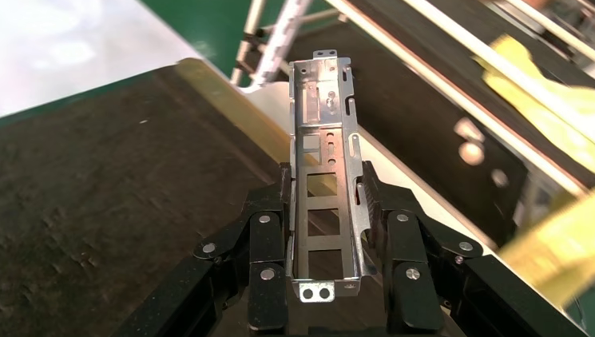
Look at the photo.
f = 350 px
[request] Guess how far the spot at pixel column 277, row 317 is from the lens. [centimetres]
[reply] 8.3 cm
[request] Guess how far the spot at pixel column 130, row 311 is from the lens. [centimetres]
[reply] 23.4 cm
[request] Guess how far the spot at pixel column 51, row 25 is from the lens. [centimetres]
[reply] 44.8 cm
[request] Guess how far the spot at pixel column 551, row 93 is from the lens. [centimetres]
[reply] 72.3 cm
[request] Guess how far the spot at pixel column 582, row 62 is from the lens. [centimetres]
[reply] 120.9 cm
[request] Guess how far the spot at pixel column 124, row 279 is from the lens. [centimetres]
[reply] 24.6 cm
